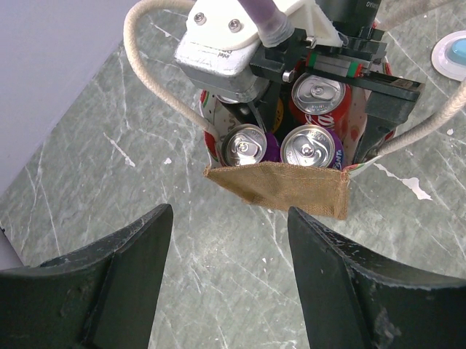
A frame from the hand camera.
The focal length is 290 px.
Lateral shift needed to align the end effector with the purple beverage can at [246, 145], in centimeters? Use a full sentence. The lateral shift required before the jaws line up with the purple beverage can at [246, 145] is 1.2 centimeters to the right.
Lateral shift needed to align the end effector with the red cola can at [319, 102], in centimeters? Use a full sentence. The lateral shift required before the jaws line up with the red cola can at [319, 102] is 8.6 centimeters to the right.
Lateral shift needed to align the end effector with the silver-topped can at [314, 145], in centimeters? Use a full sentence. The lateral shift required before the jaws line up with the silver-topped can at [314, 145] is 7.9 centimeters to the right.
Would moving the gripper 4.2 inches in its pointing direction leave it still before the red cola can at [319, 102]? yep
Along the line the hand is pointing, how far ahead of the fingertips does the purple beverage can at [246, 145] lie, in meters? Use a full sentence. Counting only the direction the gripper points, the purple beverage can at [246, 145] is ahead of the jaw tips by 0.141 meters.
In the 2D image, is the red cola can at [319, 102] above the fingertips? Yep.
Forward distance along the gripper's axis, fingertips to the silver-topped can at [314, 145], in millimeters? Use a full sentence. Projected onto the approach axis, the distance from the fingertips to the silver-topped can at [314, 145] comes to 124 millimeters.
